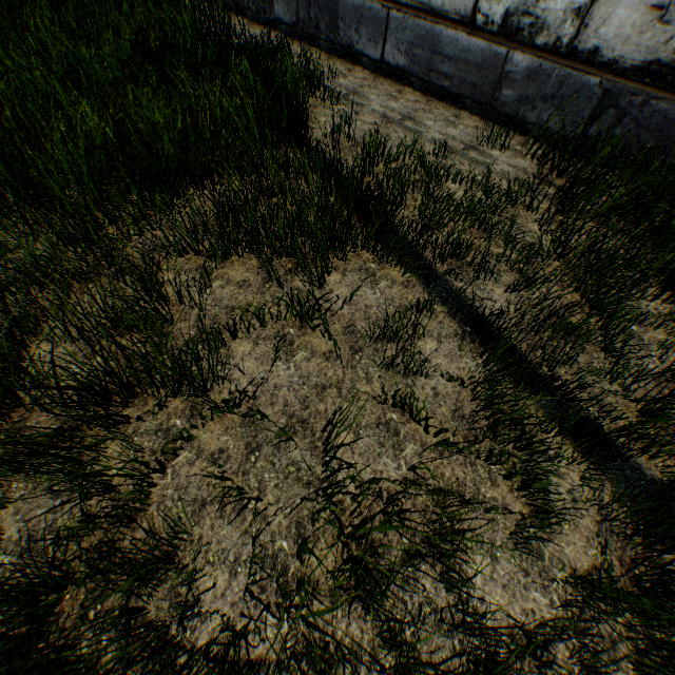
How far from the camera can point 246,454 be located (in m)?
2.10

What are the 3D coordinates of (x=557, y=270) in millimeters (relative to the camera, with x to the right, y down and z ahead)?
(2054, -626, 3152)

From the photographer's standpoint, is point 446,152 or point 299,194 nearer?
point 299,194

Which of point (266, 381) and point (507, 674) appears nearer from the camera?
point (507, 674)

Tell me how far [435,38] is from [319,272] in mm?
4202

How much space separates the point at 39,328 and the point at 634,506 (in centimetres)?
391

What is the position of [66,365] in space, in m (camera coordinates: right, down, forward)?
(-1.89, 0.19, 2.35)

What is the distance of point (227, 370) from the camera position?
240 centimetres

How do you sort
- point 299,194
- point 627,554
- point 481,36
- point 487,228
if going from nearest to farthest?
1. point 627,554
2. point 487,228
3. point 299,194
4. point 481,36

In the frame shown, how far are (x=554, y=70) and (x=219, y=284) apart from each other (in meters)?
4.52

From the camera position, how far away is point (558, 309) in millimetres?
2625

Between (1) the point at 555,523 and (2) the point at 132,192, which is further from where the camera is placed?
(2) the point at 132,192

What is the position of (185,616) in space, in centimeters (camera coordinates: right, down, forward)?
(-70, 128, 155)

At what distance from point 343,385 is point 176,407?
3.68 ft

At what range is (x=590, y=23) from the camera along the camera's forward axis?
139 inches

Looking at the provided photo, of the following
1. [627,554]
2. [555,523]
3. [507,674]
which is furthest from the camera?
[627,554]

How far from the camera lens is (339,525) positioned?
5.77ft

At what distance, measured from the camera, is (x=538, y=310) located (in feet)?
9.16

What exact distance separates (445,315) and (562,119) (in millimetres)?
2932

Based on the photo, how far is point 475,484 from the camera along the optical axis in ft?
6.80

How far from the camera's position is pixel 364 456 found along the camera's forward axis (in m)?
2.13

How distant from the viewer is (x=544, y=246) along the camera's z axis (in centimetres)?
333

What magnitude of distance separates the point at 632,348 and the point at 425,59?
4.63 metres
